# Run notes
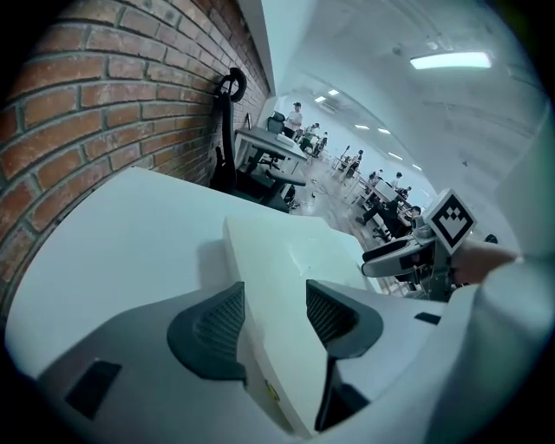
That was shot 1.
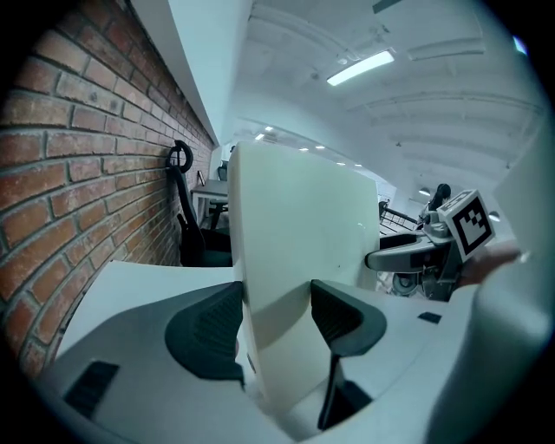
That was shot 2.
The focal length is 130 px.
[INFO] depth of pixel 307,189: 10.3 centimetres
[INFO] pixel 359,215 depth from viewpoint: 12.9 centimetres
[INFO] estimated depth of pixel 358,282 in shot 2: 12.7 centimetres
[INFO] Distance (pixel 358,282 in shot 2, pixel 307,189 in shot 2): 12.0 centimetres
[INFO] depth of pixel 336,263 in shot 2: 11.3 centimetres
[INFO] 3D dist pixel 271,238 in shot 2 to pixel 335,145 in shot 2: 386.2 centimetres
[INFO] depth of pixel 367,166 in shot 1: 388.6 centimetres
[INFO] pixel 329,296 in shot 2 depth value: 6.8 centimetres
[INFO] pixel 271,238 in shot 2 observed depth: 9.3 centimetres
